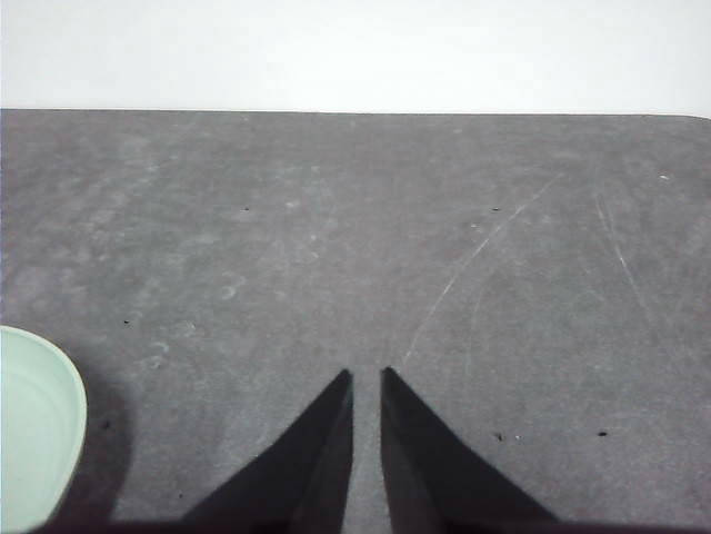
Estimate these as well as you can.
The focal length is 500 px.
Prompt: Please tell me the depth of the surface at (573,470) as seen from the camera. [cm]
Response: About 23.7 centimeters.

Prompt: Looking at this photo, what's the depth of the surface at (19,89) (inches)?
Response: Approximately 26.0 inches.

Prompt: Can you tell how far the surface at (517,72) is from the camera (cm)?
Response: 63.6 centimeters from the camera.

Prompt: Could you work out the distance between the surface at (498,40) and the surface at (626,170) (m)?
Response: Estimated: 0.225 meters.

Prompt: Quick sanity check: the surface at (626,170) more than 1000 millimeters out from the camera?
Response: No

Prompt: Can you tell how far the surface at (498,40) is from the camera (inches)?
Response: Roughly 24.2 inches.

